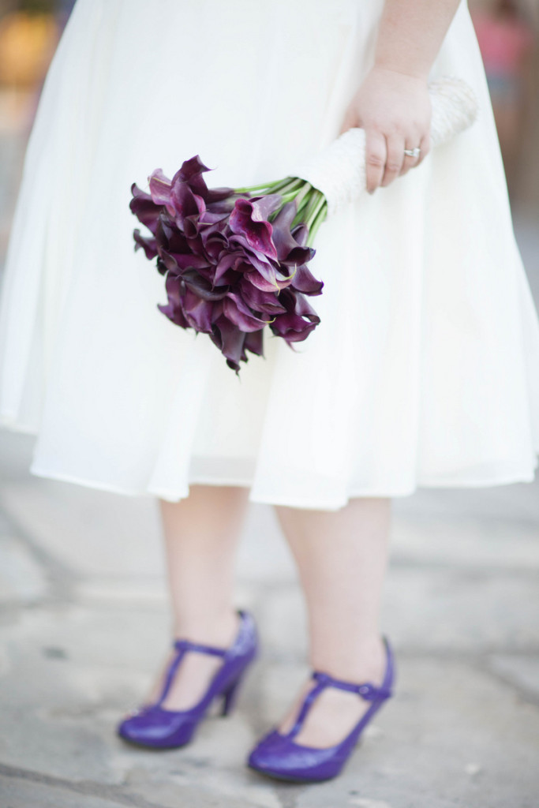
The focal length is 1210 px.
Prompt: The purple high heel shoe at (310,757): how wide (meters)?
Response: 0.09 meters.

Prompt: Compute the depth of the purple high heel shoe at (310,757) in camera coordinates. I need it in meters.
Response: 1.49 meters.

